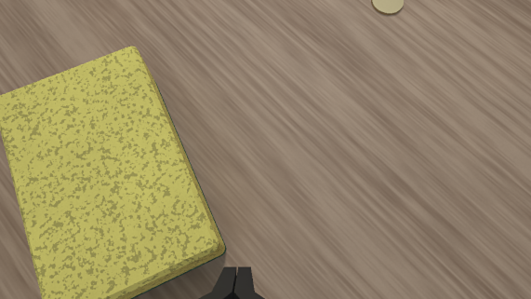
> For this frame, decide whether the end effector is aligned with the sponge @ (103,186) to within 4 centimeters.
No
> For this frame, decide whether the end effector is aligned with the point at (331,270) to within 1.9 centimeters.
No
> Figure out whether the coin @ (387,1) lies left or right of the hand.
Right
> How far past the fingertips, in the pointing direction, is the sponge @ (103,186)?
1.5 centimeters
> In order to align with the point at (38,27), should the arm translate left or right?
Left
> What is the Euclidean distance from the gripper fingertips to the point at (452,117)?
16.0 centimeters
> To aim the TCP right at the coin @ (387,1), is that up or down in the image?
Up
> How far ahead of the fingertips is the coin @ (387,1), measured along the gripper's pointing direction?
10.2 centimeters
